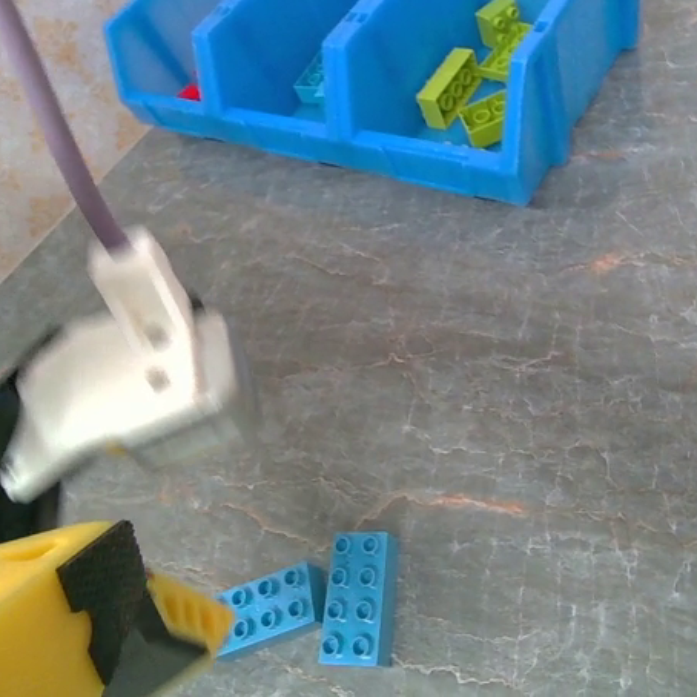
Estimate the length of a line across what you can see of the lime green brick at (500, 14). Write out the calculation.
Actual size: about 4.0 cm
Edges: (481, 34), (515, 0)
Size in pixels = sqrt((515 - 481)^2 + (34 - 0)^2) = 48 px
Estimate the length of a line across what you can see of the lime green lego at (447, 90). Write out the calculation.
Actual size: about 7.1 cm
Edges: (425, 120), (475, 54)
Size in pixels = sqrt((475 - 425)^2 + (120 - 54)^2) = 83 px
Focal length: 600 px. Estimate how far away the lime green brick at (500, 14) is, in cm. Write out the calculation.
Distance from the camera = focal length * actual size / size in pixels = 600 * 4.0 / 48 = 50.0 cm
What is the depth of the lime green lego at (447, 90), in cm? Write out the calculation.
Distance from the camera = focal length * actual size / size in pixels = 600 * 7.1 / 83 = 51.3 cm
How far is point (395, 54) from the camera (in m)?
0.464
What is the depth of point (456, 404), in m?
0.370
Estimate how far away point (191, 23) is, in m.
0.635
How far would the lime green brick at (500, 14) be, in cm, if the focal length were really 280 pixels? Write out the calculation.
Distance from the camera = focal length * actual size / size in pixels = 280 * 4.0 / 48 = 23.3 cm
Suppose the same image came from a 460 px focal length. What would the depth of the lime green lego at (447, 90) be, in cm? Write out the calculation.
Distance from the camera = focal length * actual size / size in pixels = 460 * 7.1 / 83 = 39.3 cm
